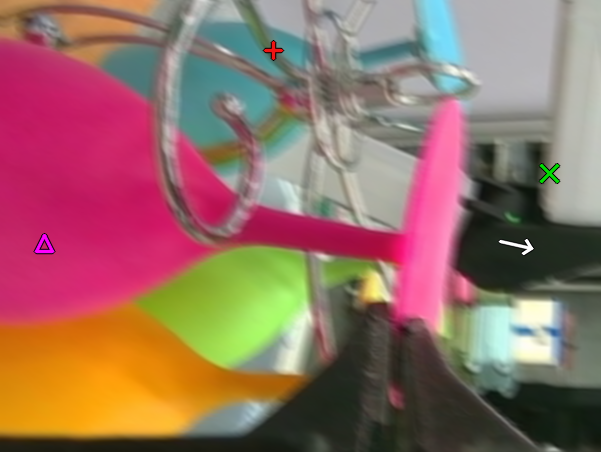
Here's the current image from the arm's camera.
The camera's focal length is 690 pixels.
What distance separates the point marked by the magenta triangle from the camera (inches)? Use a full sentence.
Looking through the camera, the point marked by the magenta triangle is about 6.7 inches away.
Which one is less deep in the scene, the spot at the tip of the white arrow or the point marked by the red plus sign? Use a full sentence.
Looking at the spot at the tip of the white arrow and the point marked by the red plus sign, the camera sits closer to the point marked by the red plus sign.
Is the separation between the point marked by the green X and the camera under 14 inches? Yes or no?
no
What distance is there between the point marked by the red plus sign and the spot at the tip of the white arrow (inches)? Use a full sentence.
A string stretched from the point marked by the red plus sign to the spot at the tip of the white arrow would measure 15.4 inches.
